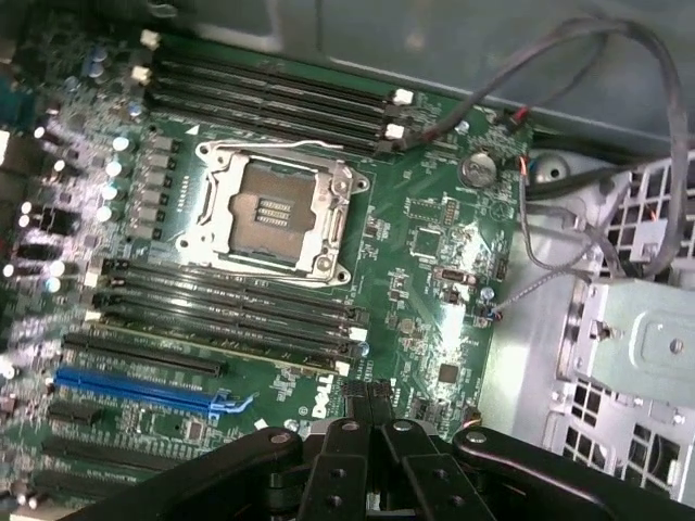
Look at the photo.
(1) At what distance from the camera does the surface at [104, 346] appear (cm)?
Solution: roughly 24.2cm
(2) Work out how far the surface at [533, 377] is from the camera's viewpoint. Use cm.
Solution: roughly 27.5cm
(3) How far are the surface at [533, 377] and the surface at [248, 189] from each other (cm)?
Solution: roughly 21.5cm
(4) Find the distance between the surface at [544, 304] and the camera. Use cm.
Solution: roughly 27.6cm
(5) what's the real distance the surface at [104, 346] to the surface at [544, 304]
Use cm.
Solution: roughly 26.9cm
(6) The surface at [248, 189] — depth (cm)?
Solution: roughly 24.9cm
